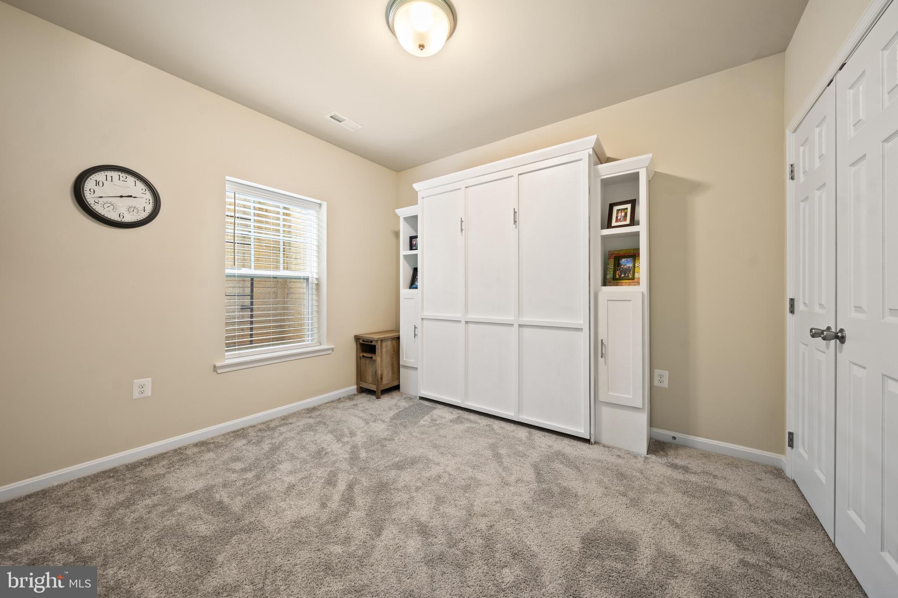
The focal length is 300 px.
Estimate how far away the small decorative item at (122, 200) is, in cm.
190.7
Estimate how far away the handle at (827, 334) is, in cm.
131.0
